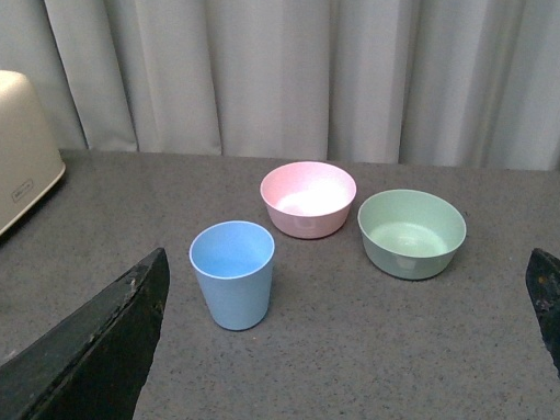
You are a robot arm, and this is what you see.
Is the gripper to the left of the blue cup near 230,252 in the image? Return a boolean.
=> false
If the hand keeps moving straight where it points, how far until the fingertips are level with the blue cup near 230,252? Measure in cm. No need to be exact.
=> 25 centimetres
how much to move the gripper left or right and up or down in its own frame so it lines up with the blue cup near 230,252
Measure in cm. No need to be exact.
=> 8 centimetres left / 22 centimetres down
